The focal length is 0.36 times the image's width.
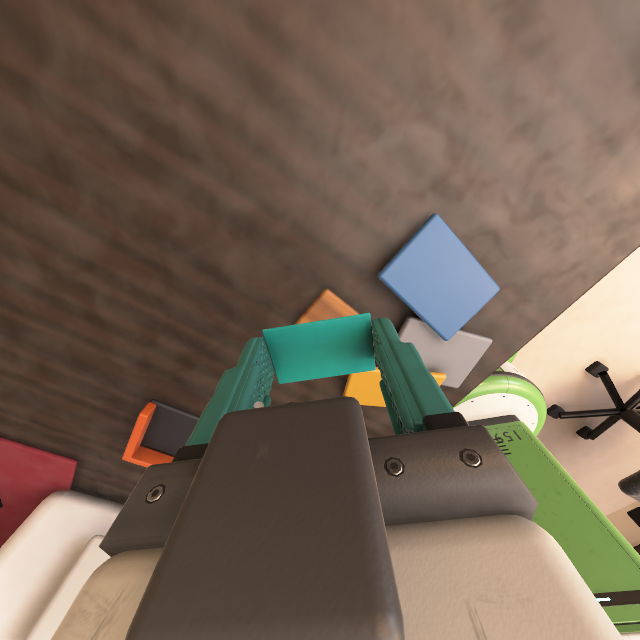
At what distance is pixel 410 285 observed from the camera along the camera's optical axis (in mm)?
290

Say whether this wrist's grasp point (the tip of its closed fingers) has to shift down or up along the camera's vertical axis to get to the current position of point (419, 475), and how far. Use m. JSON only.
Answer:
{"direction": "down", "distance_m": 0.019}

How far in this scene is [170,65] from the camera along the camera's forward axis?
22.2cm

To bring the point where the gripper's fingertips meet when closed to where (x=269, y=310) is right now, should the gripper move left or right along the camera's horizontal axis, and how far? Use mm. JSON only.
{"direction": "left", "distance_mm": 66}

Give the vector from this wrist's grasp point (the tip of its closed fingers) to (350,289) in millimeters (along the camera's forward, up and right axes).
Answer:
(159, 55, 38)

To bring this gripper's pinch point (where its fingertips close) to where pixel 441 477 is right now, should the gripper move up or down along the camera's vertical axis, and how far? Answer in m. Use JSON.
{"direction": "down", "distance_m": 0.018}

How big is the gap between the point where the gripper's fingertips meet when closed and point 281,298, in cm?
17.7

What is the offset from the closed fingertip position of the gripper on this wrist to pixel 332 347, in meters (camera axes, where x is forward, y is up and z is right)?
(-0.001, 0.000, 0.007)

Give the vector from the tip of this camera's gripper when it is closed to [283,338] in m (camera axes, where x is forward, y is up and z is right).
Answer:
(-0.004, 0.006, -0.022)

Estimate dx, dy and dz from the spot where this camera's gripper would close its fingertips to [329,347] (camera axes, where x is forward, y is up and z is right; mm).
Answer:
(-1, 0, 6)

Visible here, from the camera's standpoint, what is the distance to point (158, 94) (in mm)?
231

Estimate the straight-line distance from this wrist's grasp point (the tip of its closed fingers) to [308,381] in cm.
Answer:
23.9

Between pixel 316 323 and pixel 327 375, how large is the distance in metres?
0.04

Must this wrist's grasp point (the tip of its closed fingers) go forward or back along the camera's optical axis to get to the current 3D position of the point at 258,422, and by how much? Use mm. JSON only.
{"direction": "back", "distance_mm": 106}

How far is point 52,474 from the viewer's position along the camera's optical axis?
477mm

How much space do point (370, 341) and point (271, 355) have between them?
62 millimetres

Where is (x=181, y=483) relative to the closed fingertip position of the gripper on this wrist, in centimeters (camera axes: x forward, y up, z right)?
(-9.1, -2.6, -3.7)

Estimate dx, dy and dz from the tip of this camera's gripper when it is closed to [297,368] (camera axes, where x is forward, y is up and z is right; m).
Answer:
(0.006, -0.015, -0.015)

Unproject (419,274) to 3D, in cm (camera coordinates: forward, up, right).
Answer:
(28.7, 5.1, 11.2)

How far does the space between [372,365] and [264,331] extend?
0.07 metres
